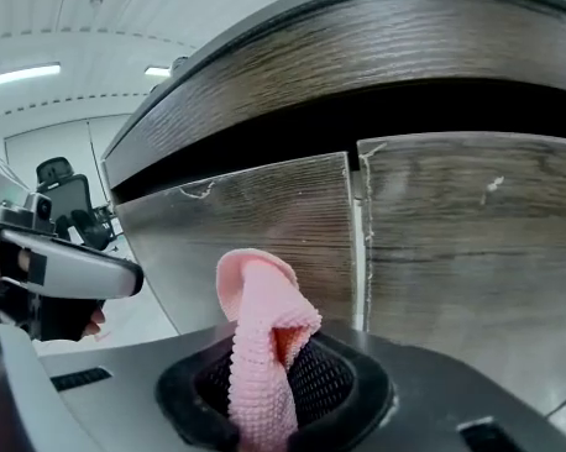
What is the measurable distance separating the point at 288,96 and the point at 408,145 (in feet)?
0.221

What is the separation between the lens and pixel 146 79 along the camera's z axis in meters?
2.549

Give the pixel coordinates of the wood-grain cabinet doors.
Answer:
[475, 243]

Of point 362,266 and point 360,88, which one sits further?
point 362,266

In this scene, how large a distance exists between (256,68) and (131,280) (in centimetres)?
16.0

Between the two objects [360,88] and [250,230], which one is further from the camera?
[250,230]

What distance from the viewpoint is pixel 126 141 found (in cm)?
17.8

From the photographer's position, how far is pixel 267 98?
0.095 meters

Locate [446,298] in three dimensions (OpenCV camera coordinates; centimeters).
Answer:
(10.6, 4.7, 9.5)

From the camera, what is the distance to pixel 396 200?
92mm

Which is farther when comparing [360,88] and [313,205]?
[313,205]

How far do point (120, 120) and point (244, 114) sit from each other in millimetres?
4946

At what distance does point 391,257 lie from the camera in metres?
0.104

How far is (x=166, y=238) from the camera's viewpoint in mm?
208

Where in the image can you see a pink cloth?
[262,348]

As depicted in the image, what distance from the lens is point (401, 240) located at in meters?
0.098

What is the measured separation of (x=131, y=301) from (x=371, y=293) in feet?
5.135

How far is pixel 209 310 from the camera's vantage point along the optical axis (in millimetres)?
230

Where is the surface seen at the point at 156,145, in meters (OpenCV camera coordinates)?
(-0.123, -0.079, 0.153)
